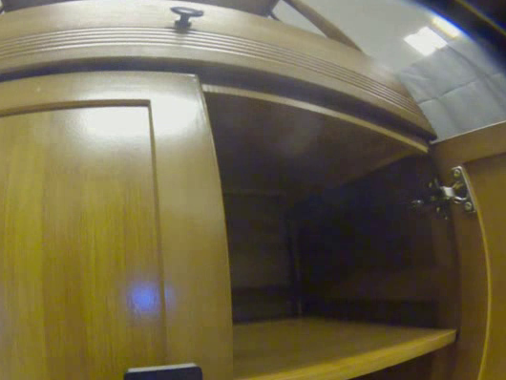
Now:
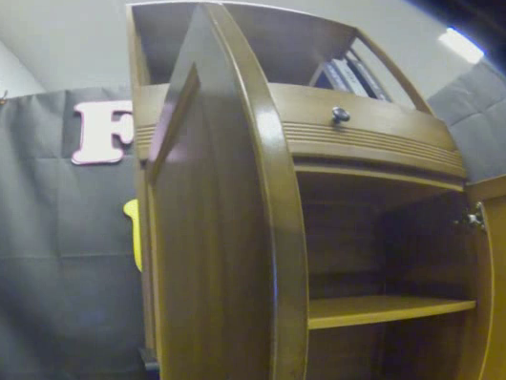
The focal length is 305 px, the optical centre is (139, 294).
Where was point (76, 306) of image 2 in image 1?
out of view
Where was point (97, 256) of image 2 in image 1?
out of view
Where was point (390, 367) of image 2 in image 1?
out of view
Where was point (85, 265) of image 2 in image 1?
out of view
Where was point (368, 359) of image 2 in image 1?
out of view
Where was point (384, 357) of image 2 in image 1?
out of view
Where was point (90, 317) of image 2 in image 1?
out of view
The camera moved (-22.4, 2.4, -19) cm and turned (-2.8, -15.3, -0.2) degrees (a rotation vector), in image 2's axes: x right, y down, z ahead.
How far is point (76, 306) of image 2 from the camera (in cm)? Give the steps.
In image 1: out of view, so can't triangulate
Depth by eye ≈ 97.4 cm
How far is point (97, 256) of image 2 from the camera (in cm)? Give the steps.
In image 1: out of view, so can't triangulate
Depth by eye ≈ 97.5 cm
